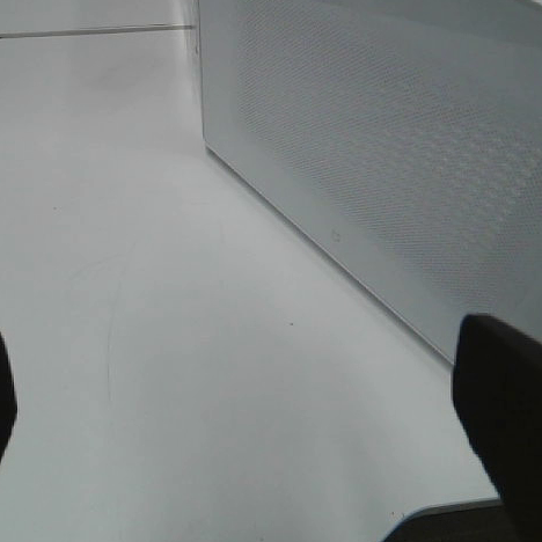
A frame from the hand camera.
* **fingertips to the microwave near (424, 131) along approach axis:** 22.2 cm.
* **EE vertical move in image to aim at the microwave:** Up.
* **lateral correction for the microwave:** Right.
